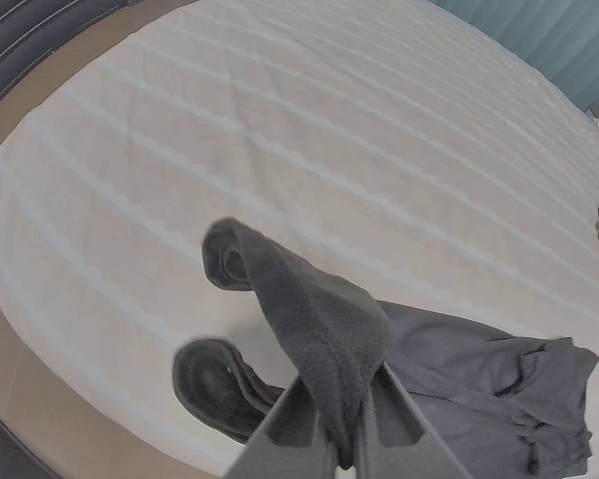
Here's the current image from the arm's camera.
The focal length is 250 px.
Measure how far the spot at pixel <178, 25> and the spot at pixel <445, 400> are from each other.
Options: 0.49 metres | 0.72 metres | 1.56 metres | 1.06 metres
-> 0.72 metres
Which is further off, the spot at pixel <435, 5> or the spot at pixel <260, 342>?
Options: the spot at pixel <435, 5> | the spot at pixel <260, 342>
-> the spot at pixel <435, 5>
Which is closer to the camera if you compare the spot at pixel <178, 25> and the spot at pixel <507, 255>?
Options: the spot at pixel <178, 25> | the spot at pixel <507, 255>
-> the spot at pixel <507, 255>
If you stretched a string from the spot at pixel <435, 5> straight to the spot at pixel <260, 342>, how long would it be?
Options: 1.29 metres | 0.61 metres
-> 1.29 metres
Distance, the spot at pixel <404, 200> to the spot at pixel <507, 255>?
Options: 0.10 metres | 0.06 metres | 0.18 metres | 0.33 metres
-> 0.18 metres
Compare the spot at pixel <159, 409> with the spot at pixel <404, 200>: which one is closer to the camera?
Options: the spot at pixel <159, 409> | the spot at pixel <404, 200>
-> the spot at pixel <159, 409>
